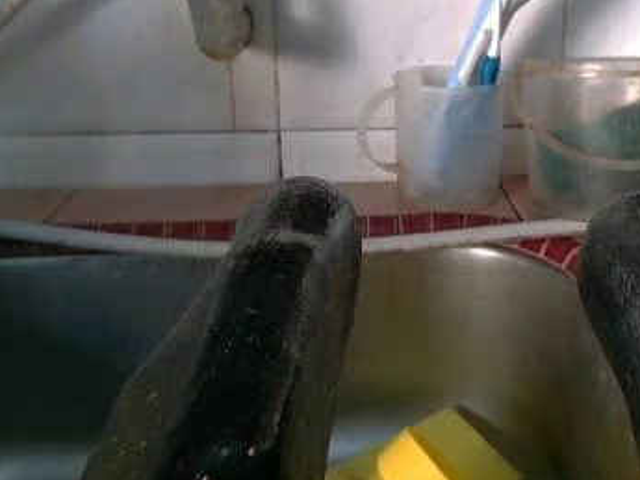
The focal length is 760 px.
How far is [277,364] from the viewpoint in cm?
6.5

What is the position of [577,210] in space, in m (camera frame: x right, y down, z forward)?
(0.145, -0.016, 0.408)

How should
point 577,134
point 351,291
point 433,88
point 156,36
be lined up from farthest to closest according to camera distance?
1. point 156,36
2. point 433,88
3. point 577,134
4. point 351,291

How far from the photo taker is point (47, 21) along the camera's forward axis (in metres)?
0.479

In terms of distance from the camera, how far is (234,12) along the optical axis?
0.419m

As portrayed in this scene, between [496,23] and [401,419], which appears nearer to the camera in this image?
[496,23]

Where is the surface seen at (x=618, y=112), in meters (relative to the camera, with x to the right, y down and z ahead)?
(0.160, -0.068, 0.379)

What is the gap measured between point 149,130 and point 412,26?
0.187 meters

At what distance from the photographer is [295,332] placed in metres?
0.069

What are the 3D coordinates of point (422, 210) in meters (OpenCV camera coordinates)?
(0.064, -0.019, 0.462)

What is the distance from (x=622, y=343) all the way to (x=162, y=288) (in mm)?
382

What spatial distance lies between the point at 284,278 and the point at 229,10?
36.2 centimetres

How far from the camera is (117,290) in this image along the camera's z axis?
450 millimetres

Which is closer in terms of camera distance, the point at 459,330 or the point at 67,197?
the point at 459,330

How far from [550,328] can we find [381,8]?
0.750 feet

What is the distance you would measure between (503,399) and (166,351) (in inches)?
16.24

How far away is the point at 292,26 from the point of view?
480 millimetres

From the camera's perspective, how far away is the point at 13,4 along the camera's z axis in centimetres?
45.0

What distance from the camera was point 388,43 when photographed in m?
0.483

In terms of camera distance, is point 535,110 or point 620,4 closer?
point 535,110

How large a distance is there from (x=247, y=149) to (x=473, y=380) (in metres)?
0.212

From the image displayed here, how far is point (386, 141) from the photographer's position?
504 mm

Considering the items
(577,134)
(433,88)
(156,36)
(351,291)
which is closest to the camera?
(351,291)
